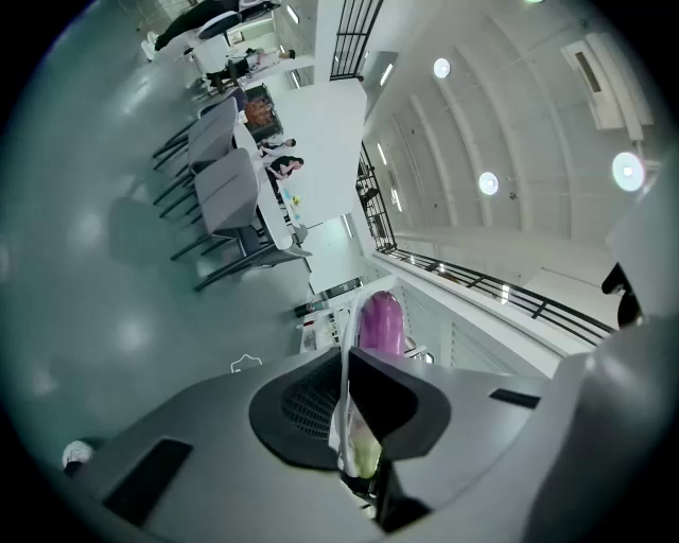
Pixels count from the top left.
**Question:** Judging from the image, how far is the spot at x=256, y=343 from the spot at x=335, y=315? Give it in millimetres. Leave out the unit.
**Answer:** 1832

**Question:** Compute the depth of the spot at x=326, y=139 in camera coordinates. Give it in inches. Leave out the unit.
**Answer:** 137.0

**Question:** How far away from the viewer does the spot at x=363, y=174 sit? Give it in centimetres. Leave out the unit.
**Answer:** 551.1

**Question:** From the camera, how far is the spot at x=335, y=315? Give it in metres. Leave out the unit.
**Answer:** 3.158

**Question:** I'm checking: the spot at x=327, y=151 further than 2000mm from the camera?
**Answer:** yes

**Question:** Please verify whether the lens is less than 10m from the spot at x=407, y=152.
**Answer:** yes

